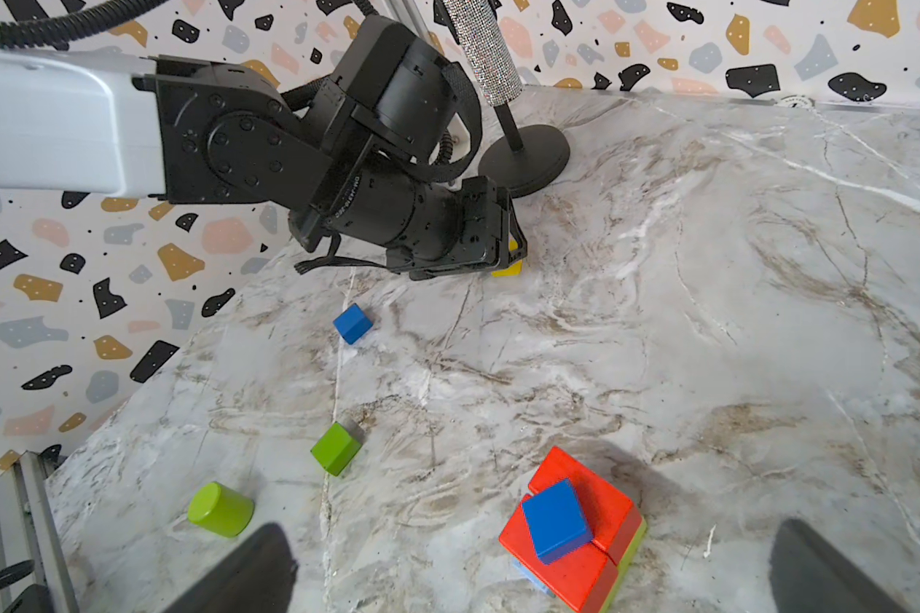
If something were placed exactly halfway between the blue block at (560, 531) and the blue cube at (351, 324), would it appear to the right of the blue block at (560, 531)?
no

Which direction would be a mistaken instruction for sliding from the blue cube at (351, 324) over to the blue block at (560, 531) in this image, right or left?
left

